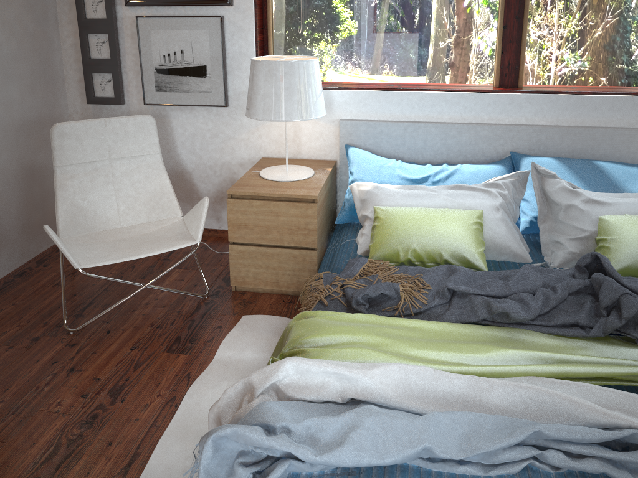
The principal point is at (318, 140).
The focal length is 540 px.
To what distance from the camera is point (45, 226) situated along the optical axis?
7.23 ft

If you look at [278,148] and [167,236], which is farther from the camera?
[278,148]

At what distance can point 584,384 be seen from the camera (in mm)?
1408

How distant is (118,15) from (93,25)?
0.15 metres

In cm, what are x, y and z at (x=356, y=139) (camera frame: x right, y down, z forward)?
(21, -1, 296)

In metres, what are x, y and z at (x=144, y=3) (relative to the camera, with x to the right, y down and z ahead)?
(-0.96, -0.76, 3.00)

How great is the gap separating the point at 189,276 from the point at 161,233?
12.7 inches

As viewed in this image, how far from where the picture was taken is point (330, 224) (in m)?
2.88

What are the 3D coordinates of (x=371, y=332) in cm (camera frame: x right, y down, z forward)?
(16, 57, 160)

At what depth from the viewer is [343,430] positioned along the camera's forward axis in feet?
4.09

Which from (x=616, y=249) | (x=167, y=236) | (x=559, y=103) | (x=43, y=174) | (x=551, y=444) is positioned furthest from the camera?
(x=43, y=174)

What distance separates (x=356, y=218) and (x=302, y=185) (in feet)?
1.08

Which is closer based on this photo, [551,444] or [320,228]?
[551,444]

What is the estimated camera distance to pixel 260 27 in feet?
9.91

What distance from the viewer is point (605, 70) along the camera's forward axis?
9.27ft

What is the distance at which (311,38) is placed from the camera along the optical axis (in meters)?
3.06

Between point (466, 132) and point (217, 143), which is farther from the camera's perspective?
point (217, 143)

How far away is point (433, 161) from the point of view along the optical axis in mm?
2914

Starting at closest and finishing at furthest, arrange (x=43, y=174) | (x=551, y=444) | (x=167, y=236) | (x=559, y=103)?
(x=551, y=444)
(x=167, y=236)
(x=559, y=103)
(x=43, y=174)

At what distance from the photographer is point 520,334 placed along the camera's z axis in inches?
64.1

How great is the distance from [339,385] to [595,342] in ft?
2.53

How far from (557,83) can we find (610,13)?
0.42 meters

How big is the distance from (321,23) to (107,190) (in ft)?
4.71
